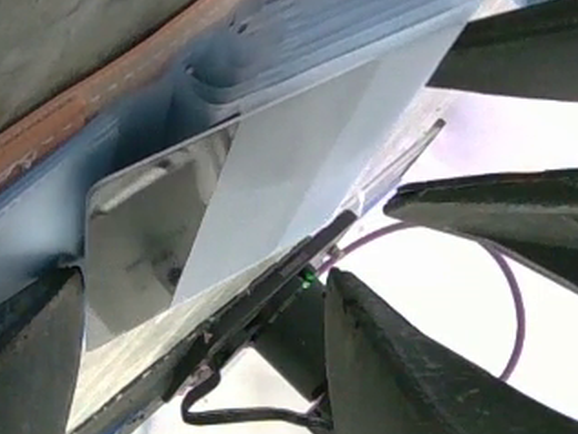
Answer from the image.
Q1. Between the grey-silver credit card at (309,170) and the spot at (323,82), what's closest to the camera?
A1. The spot at (323,82).

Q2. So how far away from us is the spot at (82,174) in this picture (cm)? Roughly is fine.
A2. Approx. 11 centimetres.

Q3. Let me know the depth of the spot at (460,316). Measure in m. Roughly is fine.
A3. Approx. 0.80 metres.

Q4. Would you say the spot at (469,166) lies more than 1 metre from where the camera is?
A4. No.

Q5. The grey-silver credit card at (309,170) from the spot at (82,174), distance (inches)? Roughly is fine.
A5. Approx. 2 inches.

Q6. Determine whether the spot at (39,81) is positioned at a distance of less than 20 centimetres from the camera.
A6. Yes.

